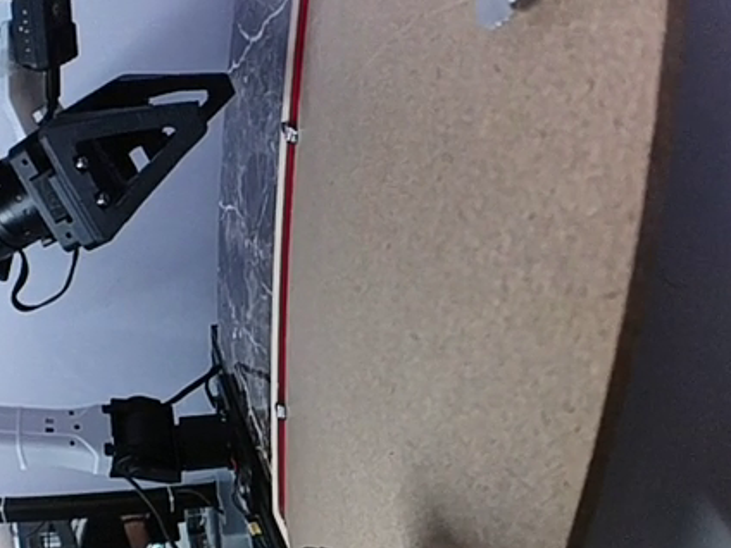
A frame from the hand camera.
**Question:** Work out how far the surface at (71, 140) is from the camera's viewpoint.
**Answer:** 25.4 centimetres

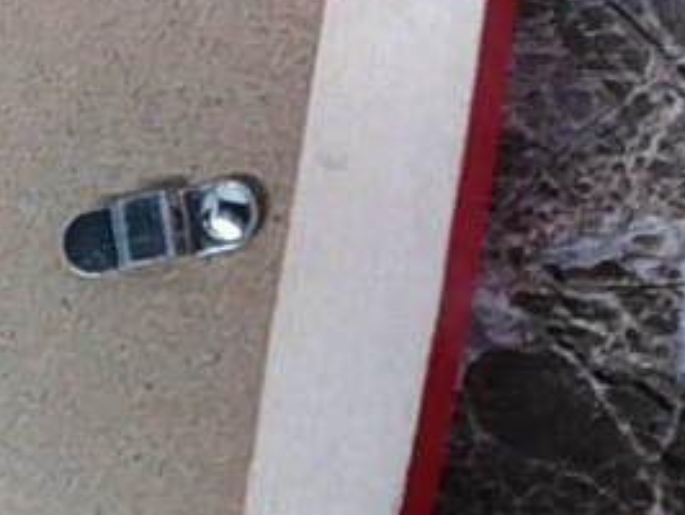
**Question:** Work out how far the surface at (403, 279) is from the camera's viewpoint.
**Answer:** 8.3 centimetres

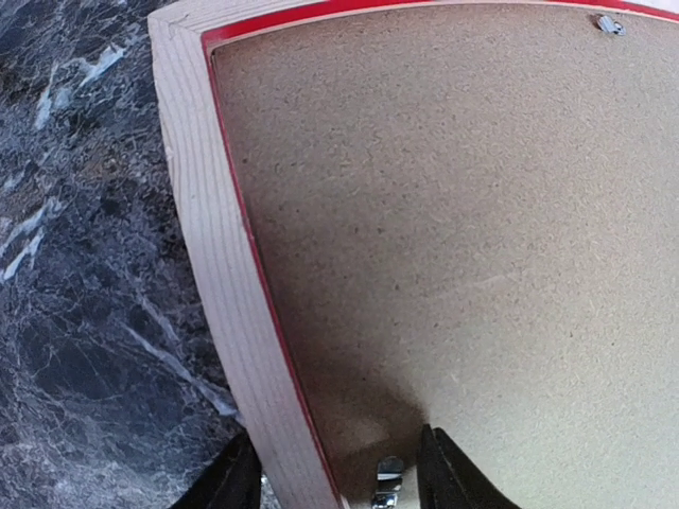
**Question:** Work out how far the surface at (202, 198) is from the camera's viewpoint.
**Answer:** 9.0 centimetres

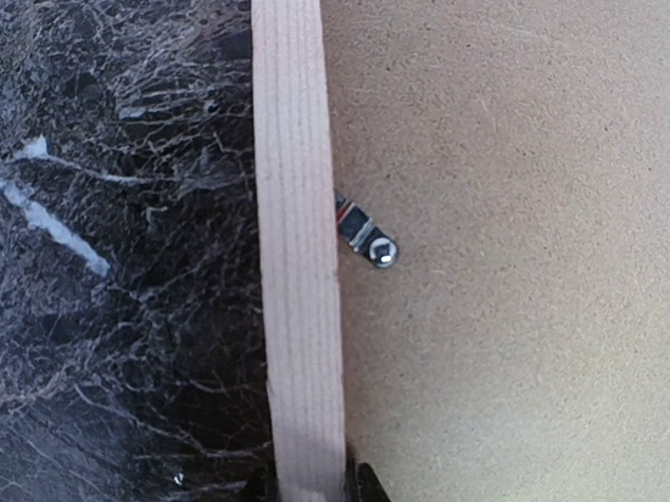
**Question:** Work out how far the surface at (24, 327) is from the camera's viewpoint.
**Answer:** 9.2 centimetres

